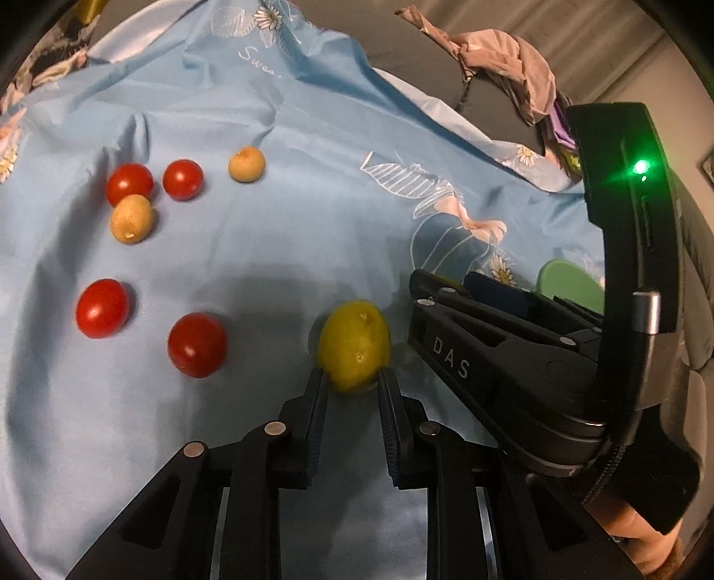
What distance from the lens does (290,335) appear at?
5.52 inches

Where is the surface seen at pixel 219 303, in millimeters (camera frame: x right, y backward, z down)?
(-69, -129, -1)

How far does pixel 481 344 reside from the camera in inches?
2.81

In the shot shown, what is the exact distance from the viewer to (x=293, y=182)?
0.191 meters

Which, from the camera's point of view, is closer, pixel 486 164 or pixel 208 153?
pixel 208 153

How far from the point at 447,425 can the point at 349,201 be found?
179 millimetres

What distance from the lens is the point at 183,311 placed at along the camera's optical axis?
117 millimetres

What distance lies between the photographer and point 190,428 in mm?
95

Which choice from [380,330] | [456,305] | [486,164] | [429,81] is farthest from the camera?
[486,164]

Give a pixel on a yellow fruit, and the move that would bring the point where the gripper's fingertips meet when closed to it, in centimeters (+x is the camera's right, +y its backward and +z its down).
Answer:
(355, 346), offset (0.0, 1.1, -1.7)

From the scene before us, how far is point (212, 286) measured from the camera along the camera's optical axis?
131 mm

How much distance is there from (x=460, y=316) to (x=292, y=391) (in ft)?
0.278

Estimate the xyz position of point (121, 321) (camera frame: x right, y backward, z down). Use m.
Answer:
(-0.107, -0.092, 0.007)

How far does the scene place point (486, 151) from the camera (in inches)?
17.33

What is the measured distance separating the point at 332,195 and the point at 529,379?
0.191 metres

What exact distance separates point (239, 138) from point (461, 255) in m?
0.192

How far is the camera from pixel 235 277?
0.140m

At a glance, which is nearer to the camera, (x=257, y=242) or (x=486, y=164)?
(x=257, y=242)
